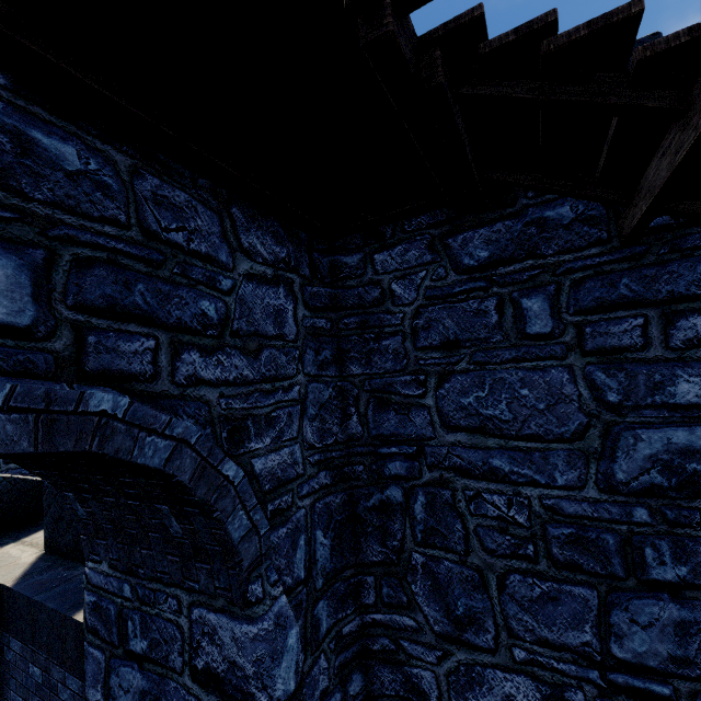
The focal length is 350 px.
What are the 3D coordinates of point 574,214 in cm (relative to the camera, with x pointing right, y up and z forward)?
(187, 114, 292)

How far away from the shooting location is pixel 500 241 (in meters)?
3.19

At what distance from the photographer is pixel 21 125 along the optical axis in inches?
64.7

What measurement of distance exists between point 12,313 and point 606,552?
4.10m

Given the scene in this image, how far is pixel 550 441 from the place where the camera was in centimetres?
296

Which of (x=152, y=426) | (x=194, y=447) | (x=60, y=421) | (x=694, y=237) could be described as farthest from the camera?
(x=694, y=237)

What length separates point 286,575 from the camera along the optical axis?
9.45 feet

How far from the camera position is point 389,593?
3.60 metres

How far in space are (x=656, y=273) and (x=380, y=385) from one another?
2.46 meters

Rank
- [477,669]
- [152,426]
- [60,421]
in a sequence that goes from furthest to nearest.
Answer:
[477,669] > [152,426] > [60,421]

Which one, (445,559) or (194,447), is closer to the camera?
(194,447)

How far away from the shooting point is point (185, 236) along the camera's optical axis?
7.80ft

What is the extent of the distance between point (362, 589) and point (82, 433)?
126 inches

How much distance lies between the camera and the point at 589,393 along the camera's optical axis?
2.84 meters

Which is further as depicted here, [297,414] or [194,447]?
[297,414]

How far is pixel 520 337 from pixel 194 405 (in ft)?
8.82

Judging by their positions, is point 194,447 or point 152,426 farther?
point 194,447

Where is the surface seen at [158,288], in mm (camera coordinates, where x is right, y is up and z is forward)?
(-1184, 381, 2158)

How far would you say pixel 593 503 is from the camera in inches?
111

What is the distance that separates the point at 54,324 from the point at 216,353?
37.6 inches

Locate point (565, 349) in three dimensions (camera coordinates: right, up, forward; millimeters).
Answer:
(1798, 5, 2928)

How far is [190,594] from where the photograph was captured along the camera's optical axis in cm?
265

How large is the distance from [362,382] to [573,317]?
79.9 inches
